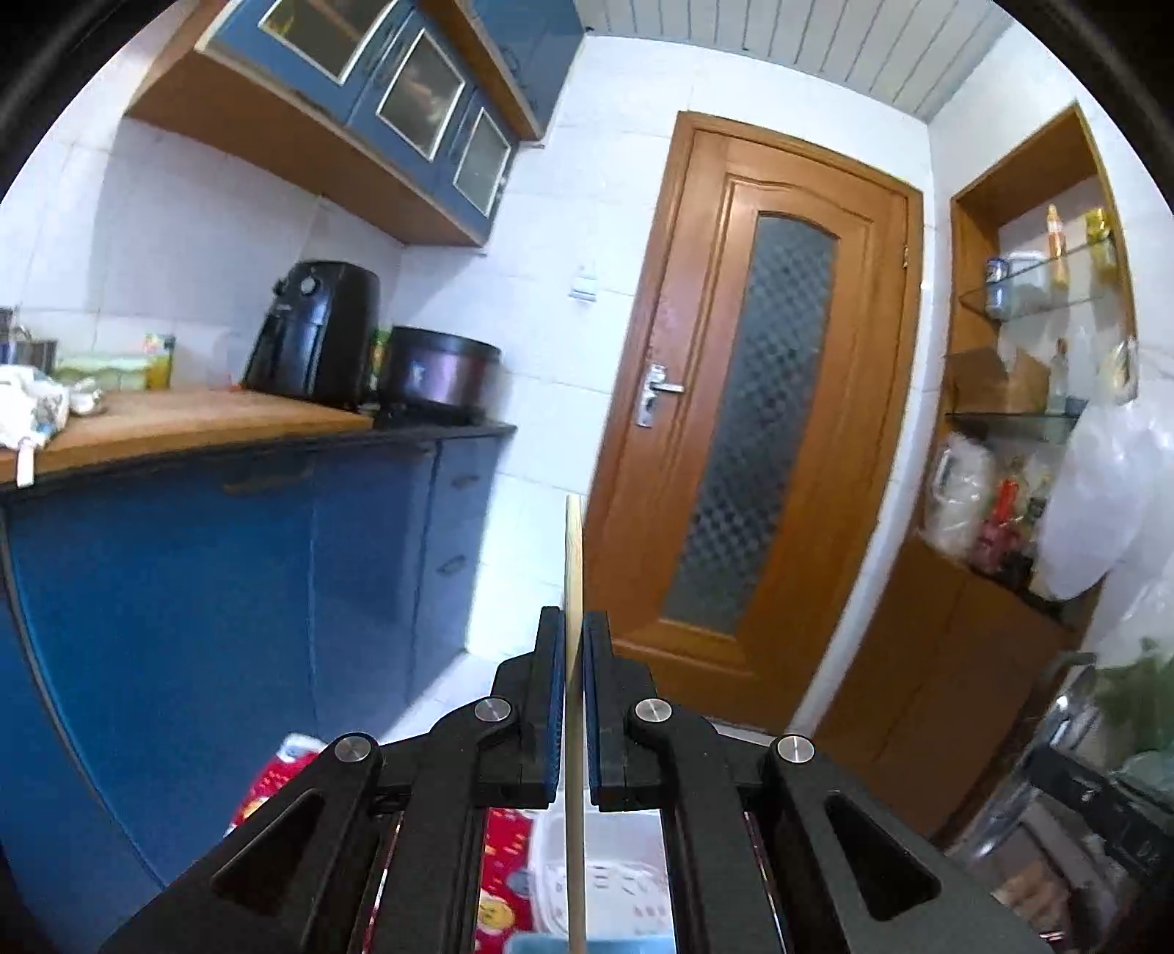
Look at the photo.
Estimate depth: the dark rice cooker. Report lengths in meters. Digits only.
1.019

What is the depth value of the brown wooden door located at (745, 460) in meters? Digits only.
1.224

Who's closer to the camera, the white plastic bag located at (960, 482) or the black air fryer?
black air fryer

